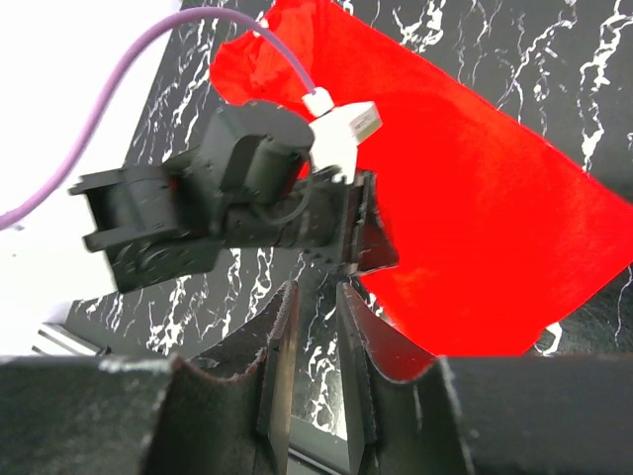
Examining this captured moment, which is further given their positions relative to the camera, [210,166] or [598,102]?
[598,102]

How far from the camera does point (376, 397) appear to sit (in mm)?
72

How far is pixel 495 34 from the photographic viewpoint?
0.46 meters

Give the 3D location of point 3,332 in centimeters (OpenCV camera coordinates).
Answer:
(-54.2, 15.6, 65.5)

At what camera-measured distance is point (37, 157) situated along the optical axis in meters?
0.64

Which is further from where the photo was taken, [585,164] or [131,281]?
[585,164]

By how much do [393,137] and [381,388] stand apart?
0.45m

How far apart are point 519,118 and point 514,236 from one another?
13.3cm

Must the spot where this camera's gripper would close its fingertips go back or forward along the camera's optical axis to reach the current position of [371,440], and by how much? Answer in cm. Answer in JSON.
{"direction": "back", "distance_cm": 7.1}

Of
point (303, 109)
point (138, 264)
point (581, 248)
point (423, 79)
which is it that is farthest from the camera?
point (303, 109)

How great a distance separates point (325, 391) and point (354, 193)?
0.761 ft

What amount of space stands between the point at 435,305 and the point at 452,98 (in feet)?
0.80

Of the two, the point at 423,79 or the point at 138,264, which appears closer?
the point at 138,264

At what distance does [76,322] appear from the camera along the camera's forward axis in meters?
0.67

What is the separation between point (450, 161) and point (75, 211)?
367 millimetres

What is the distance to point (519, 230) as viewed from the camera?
39.0 centimetres

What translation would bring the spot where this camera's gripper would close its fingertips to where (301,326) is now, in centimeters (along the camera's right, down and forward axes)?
(-2.2, 8.3, 32.1)

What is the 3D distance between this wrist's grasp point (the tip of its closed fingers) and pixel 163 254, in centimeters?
15.0

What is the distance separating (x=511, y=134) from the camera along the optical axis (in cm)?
41.5

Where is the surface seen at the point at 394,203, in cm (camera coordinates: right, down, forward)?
(8.7, -4.5, 45.7)

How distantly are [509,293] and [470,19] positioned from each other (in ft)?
1.11

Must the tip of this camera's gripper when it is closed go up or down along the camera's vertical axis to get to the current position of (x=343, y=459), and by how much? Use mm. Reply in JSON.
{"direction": "down", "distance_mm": 213}

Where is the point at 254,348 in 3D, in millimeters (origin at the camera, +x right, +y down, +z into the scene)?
(-15, 24, 86)

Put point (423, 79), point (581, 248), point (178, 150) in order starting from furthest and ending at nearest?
point (178, 150) → point (423, 79) → point (581, 248)

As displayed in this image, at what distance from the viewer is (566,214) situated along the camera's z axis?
0.37 m

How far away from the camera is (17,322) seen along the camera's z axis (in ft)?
2.19

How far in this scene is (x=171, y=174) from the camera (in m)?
0.29
